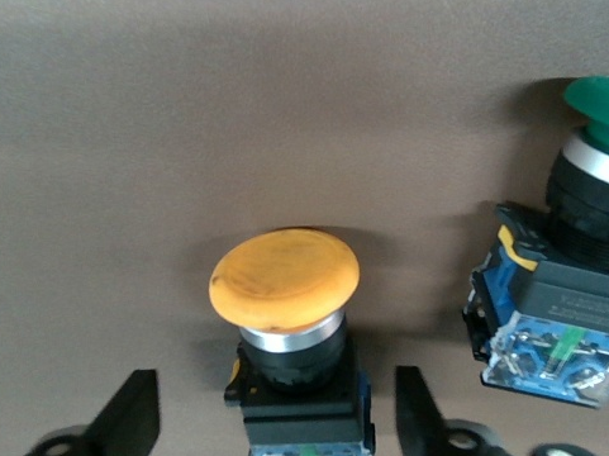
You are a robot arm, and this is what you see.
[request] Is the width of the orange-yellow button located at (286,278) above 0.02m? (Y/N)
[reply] Y
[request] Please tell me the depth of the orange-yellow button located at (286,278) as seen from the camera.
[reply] 0.121m from the camera.
